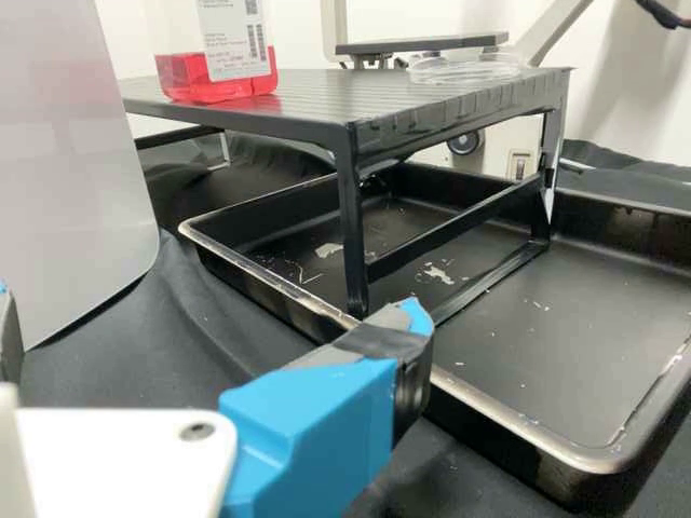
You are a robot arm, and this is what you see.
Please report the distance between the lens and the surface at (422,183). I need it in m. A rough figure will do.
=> 0.52
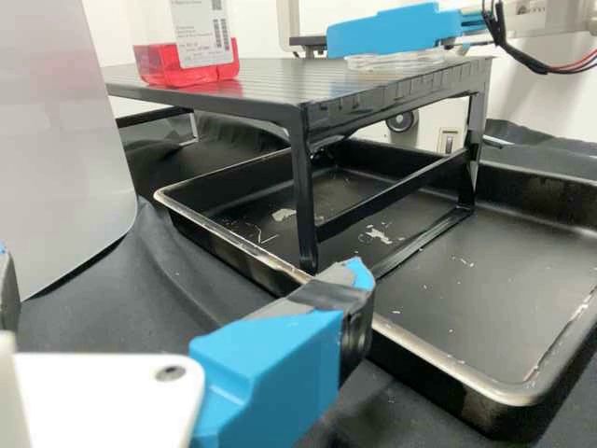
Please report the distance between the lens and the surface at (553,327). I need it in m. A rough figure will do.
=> 0.26
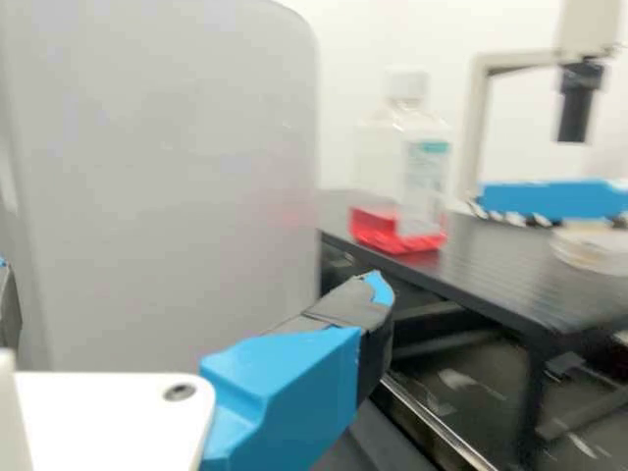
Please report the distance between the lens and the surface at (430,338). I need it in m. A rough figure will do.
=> 0.51
